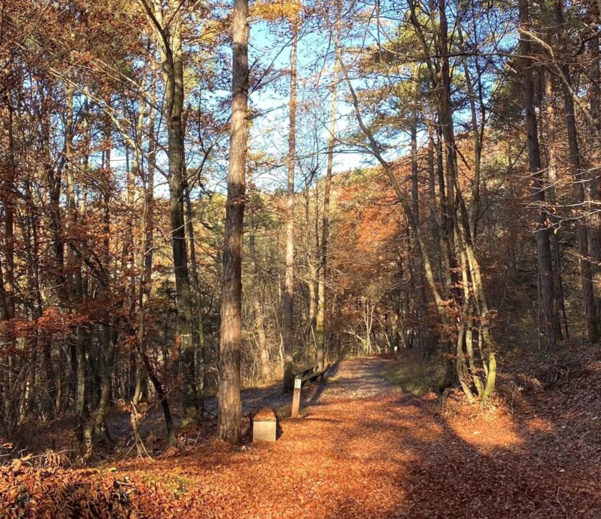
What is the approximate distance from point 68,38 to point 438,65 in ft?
27.4

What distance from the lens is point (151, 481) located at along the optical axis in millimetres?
5250

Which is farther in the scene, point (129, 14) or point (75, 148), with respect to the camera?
point (75, 148)

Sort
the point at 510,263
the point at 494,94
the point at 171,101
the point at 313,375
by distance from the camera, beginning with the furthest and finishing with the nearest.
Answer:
the point at 510,263, the point at 313,375, the point at 494,94, the point at 171,101

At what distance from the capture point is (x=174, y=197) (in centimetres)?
1053

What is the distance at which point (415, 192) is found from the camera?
70.6 ft

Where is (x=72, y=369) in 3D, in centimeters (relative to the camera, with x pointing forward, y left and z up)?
(1620, 744, -357)

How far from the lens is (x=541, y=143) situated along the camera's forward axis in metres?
16.3

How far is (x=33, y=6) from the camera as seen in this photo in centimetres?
933

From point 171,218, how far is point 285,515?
6680 millimetres

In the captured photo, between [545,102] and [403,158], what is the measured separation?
714cm

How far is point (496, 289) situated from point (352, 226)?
29.3 ft

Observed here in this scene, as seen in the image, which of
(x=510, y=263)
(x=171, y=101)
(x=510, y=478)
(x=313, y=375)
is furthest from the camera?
(x=510, y=263)

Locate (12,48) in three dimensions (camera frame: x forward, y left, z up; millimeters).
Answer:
(7615, 4430, 3237)

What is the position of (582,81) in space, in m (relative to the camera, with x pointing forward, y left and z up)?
(14.82, -8.31, 5.23)

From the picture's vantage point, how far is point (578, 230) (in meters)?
16.5

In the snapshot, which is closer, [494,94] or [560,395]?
[560,395]

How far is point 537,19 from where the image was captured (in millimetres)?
14039

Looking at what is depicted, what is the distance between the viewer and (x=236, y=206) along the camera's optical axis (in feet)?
27.7

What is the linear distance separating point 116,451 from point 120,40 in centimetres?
964

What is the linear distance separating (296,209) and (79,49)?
17878 millimetres

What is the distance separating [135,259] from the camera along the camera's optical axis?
11.9 metres

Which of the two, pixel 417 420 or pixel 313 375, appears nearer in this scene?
pixel 417 420
